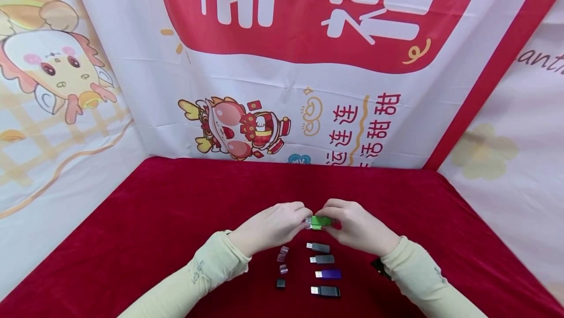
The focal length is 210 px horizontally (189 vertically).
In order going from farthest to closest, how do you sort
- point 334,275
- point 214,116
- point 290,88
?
point 214,116
point 290,88
point 334,275

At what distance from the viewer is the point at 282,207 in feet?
1.165

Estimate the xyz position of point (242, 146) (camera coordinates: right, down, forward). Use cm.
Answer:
(-14.2, -4.5, 69.1)

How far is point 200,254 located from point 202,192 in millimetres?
309

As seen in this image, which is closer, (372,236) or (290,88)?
(372,236)

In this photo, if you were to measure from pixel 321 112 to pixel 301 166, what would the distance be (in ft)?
0.702

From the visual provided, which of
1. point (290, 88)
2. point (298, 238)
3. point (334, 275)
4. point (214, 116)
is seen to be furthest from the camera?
point (214, 116)

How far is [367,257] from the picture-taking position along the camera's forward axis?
450mm

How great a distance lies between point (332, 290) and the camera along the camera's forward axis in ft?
1.302

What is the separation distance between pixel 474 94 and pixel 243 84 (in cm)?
64.1

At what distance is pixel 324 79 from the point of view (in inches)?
22.20

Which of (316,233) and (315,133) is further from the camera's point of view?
(315,133)

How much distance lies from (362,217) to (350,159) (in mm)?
398

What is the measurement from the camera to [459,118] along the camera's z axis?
0.642m

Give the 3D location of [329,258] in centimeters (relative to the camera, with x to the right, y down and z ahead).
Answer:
(9.2, 23.4, 45.0)

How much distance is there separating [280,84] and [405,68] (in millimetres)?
314

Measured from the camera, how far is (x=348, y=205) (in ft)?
1.165

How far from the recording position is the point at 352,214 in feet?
1.110

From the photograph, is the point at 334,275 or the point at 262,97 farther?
the point at 262,97

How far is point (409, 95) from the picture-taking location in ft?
1.853

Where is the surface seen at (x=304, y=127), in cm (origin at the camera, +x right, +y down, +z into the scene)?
(5.6, -10.8, 66.8)

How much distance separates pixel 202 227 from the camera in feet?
1.651

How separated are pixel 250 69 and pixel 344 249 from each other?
0.527 meters
